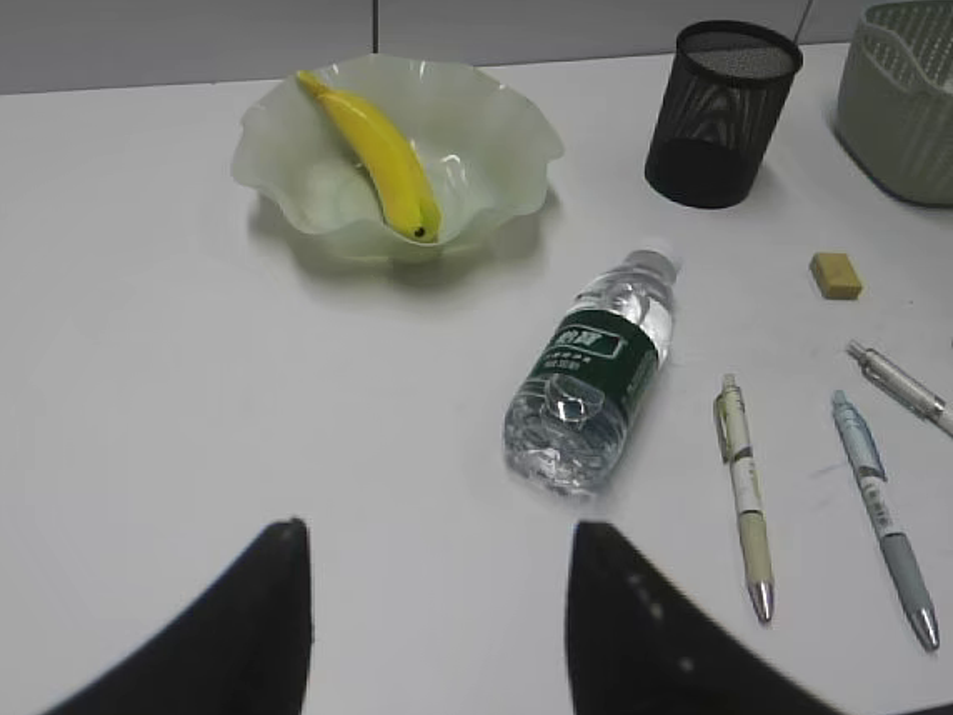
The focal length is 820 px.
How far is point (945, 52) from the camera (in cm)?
64.7
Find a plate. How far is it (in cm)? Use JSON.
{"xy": [512, 140], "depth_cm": 57.3}
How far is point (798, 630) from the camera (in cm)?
36.8
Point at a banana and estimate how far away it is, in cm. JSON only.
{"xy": [379, 157], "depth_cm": 54.3}
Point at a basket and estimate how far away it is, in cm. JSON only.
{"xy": [903, 90], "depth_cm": 55.7}
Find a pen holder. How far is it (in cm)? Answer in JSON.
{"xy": [720, 115], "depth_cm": 53.7}
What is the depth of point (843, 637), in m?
0.37
